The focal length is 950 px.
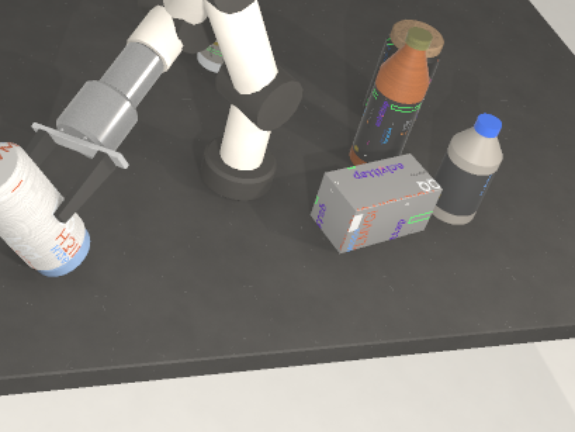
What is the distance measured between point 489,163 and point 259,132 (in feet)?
0.92

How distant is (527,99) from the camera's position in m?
1.46

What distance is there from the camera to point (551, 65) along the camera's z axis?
5.088 ft

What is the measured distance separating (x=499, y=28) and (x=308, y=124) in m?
0.49

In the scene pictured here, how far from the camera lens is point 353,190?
1094mm

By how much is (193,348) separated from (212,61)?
0.49m

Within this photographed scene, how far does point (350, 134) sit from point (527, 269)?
29.6 centimetres

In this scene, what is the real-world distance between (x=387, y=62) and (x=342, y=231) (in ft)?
0.72

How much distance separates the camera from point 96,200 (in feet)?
3.56

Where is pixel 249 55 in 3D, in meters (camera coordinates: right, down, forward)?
(-0.039, -0.166, 0.985)

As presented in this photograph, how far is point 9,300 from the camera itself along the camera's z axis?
95.5 centimetres

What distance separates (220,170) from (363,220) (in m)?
0.18

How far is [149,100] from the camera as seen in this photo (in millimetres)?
1242

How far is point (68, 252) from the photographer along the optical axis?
951 millimetres

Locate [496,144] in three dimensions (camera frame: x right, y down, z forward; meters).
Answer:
(0.250, -0.086, 1.144)

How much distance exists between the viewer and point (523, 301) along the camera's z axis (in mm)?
1130

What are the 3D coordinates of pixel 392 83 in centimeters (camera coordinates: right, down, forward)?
(12.7, -15.9, 114.7)

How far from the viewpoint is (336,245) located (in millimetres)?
1117
